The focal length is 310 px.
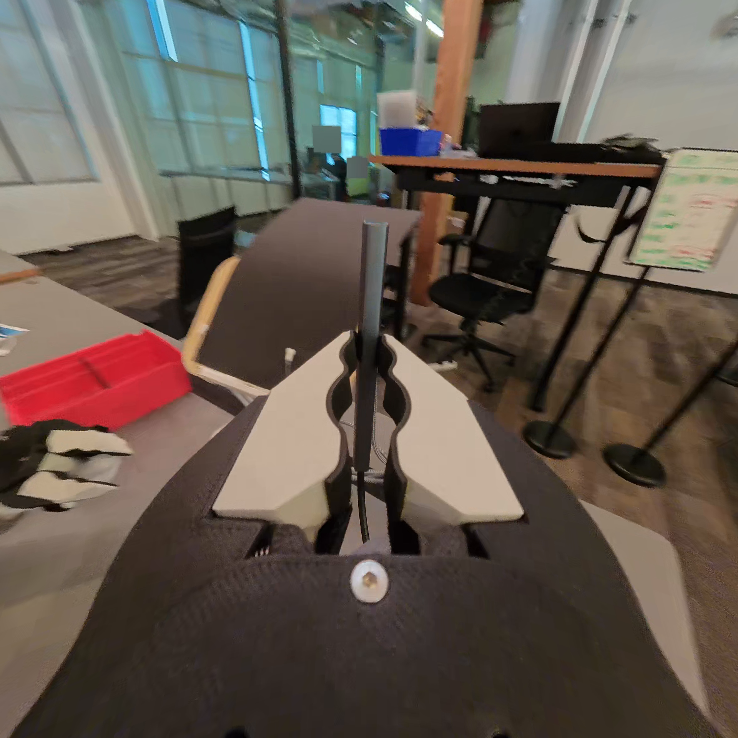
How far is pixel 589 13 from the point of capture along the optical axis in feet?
8.806

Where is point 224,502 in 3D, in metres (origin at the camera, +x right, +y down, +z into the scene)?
(-0.030, 0.028, 0.065)

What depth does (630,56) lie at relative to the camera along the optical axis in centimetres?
280.0

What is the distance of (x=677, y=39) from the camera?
2.633 m

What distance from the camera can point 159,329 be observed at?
1.480 m

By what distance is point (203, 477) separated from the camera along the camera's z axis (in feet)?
0.229

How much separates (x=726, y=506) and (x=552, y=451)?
0.693 metres

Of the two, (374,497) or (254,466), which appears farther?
(374,497)

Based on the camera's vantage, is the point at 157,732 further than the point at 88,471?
No

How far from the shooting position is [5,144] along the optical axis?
3427mm

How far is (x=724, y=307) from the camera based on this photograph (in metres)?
3.066

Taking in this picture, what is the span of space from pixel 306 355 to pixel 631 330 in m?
3.196

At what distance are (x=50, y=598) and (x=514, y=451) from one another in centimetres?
63.5

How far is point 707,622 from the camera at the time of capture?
3.295 ft

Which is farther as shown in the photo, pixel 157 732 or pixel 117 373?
pixel 117 373

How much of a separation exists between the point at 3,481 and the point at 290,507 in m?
0.478

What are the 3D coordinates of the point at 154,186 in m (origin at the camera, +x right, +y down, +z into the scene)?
(-3.067, -2.616, 4.432)

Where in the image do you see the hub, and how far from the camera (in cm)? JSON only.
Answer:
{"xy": [372, 319], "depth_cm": 12.7}
